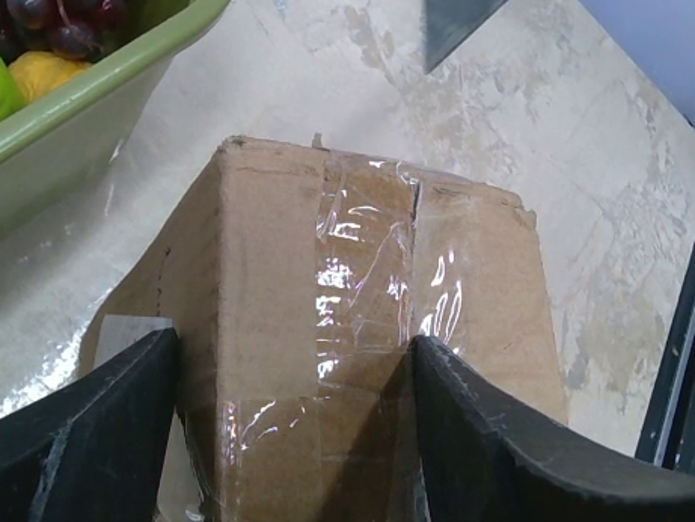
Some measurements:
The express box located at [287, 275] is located 2.6 centimeters from the end effector's fingertips.
